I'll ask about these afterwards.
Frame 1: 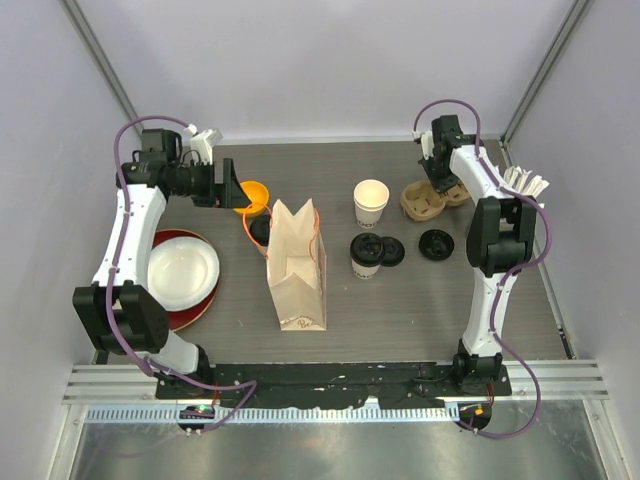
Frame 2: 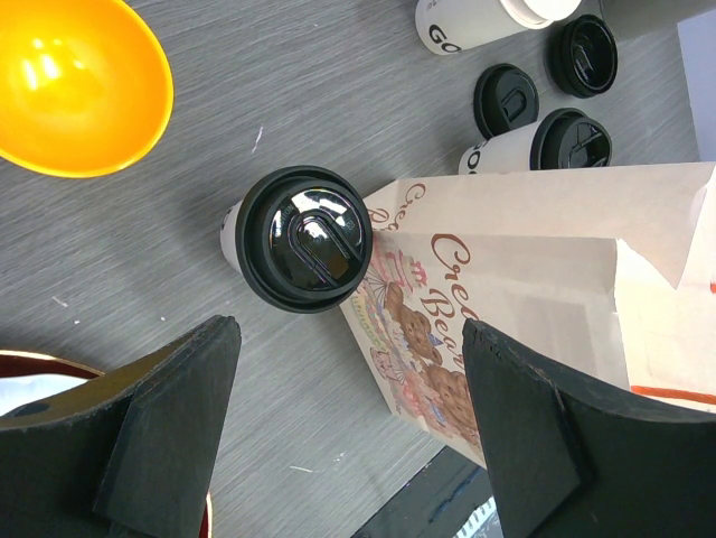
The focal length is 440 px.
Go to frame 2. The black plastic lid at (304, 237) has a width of 84 millimetres.
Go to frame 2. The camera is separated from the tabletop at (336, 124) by 389 millimetres.
